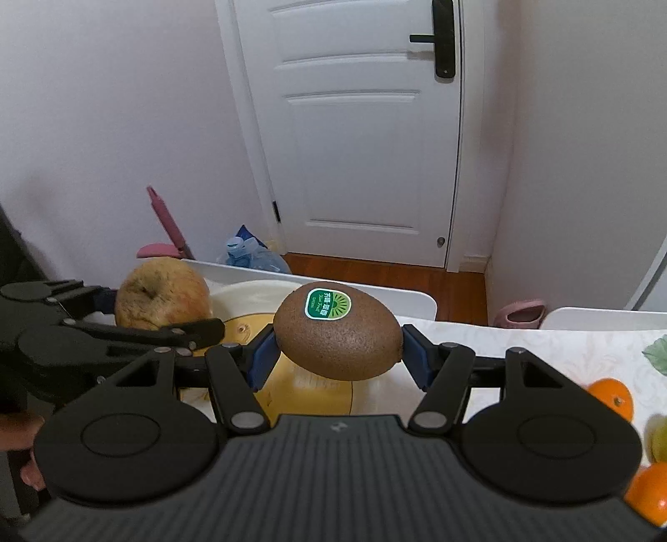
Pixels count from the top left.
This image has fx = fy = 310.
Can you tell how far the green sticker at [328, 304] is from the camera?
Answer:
12.8 centimetres
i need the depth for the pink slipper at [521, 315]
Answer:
58.9 centimetres
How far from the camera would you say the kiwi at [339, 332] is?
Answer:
11.9 centimetres
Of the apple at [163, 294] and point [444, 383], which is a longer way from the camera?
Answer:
the apple at [163, 294]
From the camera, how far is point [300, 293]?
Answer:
13.6 centimetres
